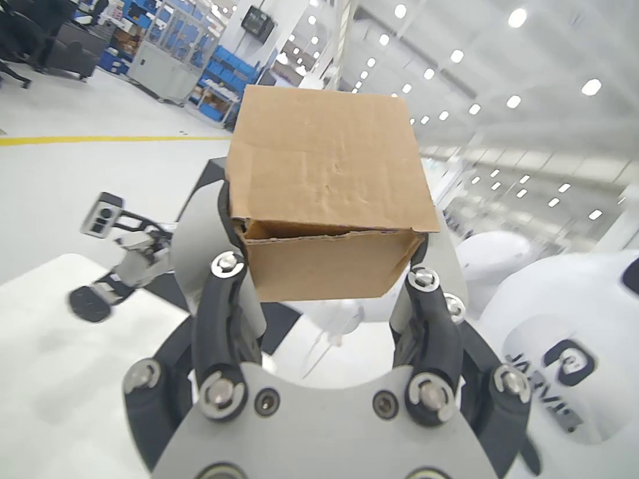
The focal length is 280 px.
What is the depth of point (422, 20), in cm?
640.3
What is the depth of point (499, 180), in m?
7.382
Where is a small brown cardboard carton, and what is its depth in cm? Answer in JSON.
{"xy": [333, 210], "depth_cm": 10.4}
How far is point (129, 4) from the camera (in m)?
5.432
